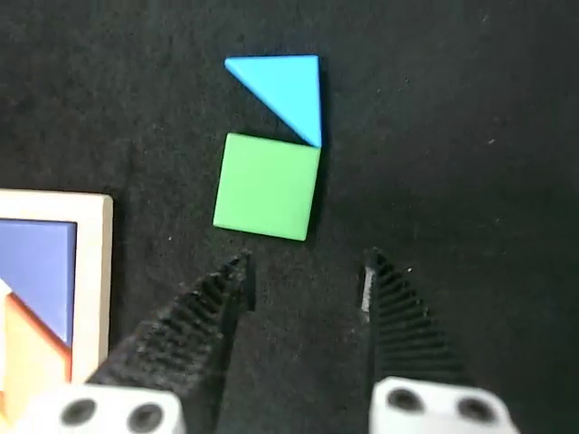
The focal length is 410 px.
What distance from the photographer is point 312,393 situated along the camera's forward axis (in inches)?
6.60

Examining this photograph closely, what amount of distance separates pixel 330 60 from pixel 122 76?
8.0 cm

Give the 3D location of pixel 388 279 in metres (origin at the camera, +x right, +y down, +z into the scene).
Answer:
(0.028, 0.019, 0.112)

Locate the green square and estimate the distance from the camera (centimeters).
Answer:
(267,185), 15.3 centimeters

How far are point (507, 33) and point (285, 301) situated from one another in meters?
0.136

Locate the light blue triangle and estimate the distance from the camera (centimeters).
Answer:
[285, 89], 15.1 centimeters

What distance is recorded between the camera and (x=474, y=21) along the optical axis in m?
0.159

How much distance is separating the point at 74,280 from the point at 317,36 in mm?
131

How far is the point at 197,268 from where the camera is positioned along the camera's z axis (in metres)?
0.164

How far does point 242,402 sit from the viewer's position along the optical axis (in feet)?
0.548

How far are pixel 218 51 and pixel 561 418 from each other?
0.205m

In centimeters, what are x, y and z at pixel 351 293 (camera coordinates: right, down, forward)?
(2.7, 3.3, 16.5)

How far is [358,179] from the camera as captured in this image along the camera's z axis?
0.162 meters

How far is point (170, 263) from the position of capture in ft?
0.536

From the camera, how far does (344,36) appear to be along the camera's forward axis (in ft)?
0.522

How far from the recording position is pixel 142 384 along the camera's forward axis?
0.080 m
